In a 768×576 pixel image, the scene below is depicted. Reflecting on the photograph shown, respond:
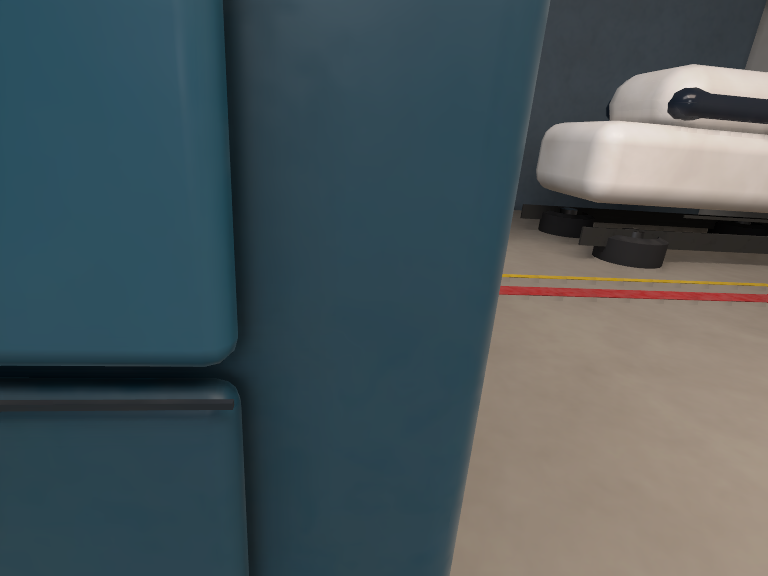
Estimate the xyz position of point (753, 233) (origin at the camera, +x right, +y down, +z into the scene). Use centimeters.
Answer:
(267.3, -39.4, 309.0)

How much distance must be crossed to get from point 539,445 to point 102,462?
0.847m

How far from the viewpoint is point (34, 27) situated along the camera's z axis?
126 millimetres

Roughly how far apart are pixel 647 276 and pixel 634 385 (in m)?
1.257

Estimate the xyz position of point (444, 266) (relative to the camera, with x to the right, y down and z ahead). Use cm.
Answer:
(2.8, -1.0, 19.9)

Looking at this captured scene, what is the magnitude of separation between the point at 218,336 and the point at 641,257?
2.544 meters

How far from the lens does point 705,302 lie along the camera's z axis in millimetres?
1815

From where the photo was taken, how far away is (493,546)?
0.640m

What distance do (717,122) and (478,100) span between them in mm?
2830

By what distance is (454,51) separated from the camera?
0.168m

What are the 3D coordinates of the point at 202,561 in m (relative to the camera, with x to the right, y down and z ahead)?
(-0.087, 0.131, 0.204)

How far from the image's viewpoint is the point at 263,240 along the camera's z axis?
18.5cm

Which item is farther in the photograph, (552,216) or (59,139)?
(552,216)

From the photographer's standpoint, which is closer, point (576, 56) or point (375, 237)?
point (375, 237)

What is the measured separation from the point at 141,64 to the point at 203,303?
81 millimetres

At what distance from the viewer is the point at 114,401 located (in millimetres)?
169

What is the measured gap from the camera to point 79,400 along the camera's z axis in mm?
168

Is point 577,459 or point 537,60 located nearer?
point 537,60

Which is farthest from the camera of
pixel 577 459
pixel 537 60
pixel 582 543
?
pixel 577 459

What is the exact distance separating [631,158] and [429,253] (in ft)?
8.088

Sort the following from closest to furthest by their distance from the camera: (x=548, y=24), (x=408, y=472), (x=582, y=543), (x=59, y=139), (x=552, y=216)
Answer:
(x=59, y=139) → (x=408, y=472) → (x=582, y=543) → (x=552, y=216) → (x=548, y=24)

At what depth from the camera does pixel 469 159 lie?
0.602ft

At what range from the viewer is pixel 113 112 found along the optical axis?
13.6 centimetres
